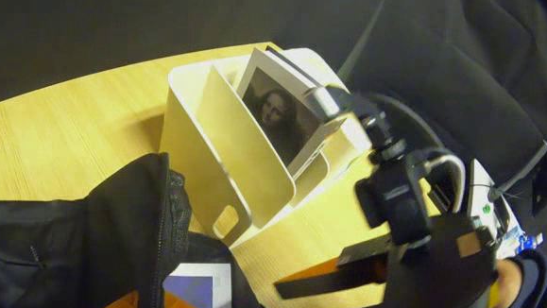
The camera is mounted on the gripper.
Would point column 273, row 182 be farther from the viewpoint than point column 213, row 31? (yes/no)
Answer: No
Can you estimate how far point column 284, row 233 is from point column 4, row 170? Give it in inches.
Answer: 19.9
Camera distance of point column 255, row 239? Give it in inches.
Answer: 19.1
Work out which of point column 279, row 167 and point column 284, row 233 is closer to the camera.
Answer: point column 279, row 167
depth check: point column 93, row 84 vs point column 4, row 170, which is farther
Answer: point column 93, row 84
